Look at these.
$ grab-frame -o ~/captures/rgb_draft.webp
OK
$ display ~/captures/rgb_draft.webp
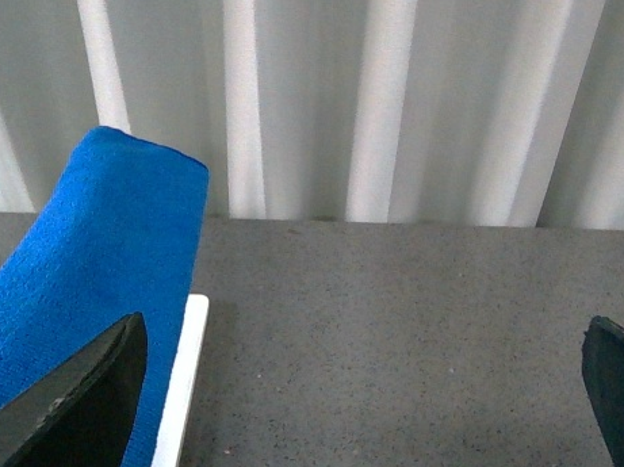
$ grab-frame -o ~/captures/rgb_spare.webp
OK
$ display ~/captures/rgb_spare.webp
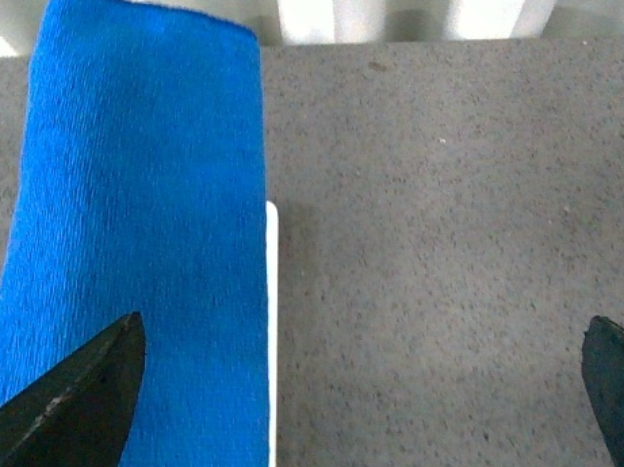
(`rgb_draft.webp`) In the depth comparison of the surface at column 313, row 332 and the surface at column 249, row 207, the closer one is the surface at column 313, row 332.
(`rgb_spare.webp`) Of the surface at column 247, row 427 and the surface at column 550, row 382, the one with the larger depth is the surface at column 550, row 382.
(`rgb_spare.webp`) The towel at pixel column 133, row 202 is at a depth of 22 cm.
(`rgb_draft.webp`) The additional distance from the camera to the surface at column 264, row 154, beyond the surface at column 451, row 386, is 15 cm.
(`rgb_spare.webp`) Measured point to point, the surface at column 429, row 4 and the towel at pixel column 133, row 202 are 35 cm apart.
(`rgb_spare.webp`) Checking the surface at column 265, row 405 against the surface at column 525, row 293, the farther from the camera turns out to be the surface at column 525, row 293.
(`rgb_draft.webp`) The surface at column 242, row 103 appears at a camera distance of 58 cm.
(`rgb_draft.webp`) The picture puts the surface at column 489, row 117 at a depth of 62 cm.
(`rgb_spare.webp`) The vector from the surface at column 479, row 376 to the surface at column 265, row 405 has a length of 17 cm.
